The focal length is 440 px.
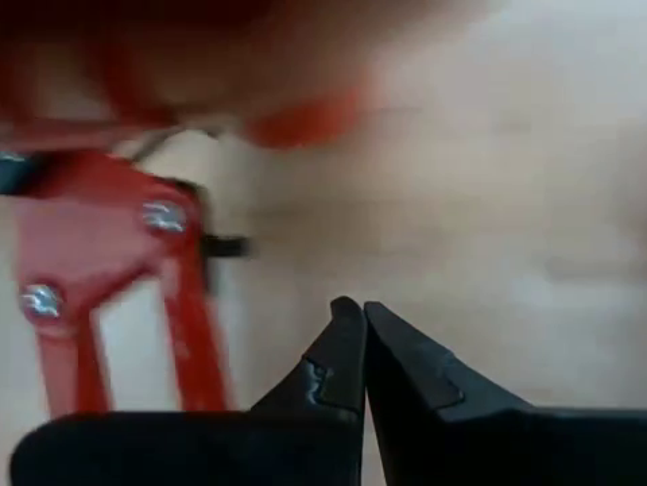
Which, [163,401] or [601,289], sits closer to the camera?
[601,289]

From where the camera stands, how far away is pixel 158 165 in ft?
0.510

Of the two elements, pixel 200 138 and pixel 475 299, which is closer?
pixel 475 299

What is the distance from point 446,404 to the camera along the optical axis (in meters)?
0.059

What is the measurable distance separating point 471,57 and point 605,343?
0.296ft

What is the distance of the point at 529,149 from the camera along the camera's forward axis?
0.410ft

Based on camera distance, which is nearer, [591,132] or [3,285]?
[591,132]

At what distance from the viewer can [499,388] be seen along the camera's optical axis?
63 millimetres

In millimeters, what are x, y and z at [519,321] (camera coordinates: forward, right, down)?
(121, 55, 22)

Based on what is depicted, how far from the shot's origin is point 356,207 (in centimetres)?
13.6

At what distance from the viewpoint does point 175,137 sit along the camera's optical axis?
0.508 feet

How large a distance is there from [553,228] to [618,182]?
0.068 ft

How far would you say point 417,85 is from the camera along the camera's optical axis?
13.5cm

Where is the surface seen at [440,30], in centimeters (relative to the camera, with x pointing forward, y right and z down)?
(13.6, 3.6, -6.6)

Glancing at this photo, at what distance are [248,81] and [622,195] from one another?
12.0 cm

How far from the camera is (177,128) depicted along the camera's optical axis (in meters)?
0.155

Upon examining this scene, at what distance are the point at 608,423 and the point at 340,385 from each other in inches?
1.44

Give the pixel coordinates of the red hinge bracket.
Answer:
(86, 243)
